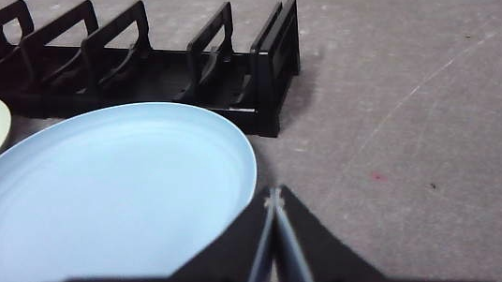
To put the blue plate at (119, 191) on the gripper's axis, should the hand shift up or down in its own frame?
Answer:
down
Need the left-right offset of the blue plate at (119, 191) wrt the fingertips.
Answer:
left 11.5 centimetres
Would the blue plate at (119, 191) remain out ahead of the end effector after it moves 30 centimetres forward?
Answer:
no
